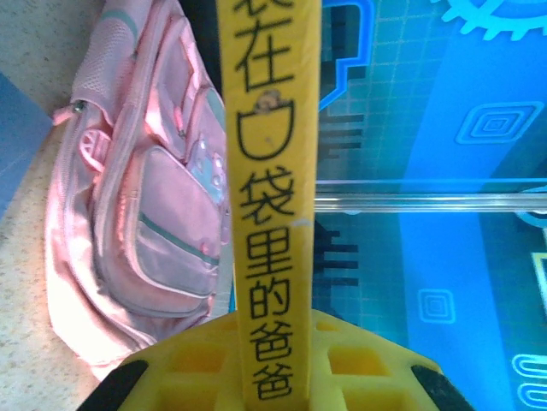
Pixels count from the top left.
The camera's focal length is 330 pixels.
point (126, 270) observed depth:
12 inches
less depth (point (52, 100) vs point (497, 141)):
point (52, 100)
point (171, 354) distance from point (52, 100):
12 inches
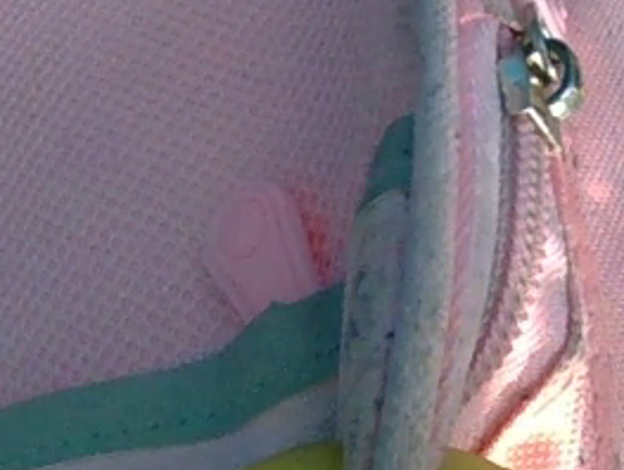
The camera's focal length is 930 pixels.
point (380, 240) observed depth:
3 inches
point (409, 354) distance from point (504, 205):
1 inch
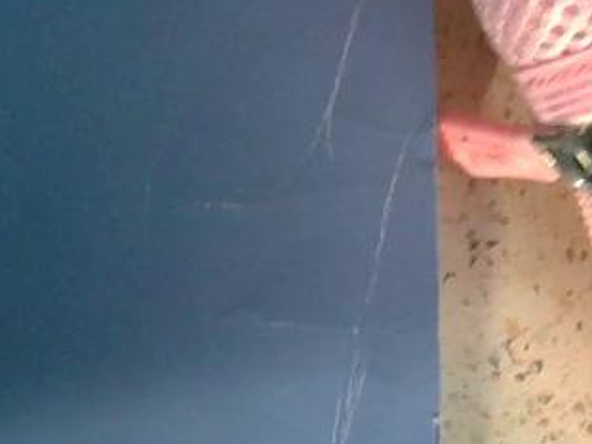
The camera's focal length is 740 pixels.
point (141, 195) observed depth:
5 inches
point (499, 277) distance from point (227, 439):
2 inches
